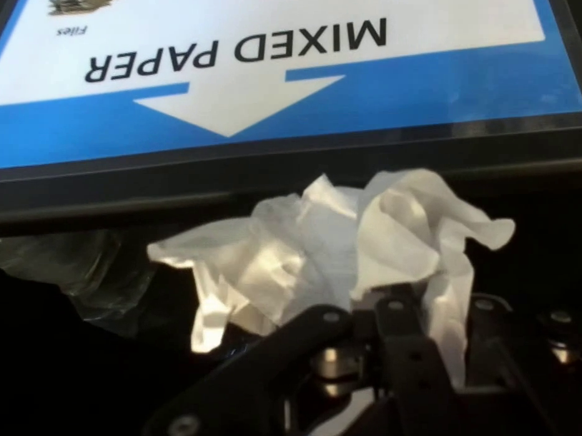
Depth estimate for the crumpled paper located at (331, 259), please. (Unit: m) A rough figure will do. 0.15 m or so.
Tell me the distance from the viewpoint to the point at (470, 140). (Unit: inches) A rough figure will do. Estimated at 7 in.
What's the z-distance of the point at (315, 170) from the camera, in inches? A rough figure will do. Depth: 7 in.
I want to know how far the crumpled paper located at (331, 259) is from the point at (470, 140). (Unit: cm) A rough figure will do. That's roughly 7 cm.
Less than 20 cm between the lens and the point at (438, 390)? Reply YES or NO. YES
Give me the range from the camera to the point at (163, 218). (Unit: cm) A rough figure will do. About 20 cm.
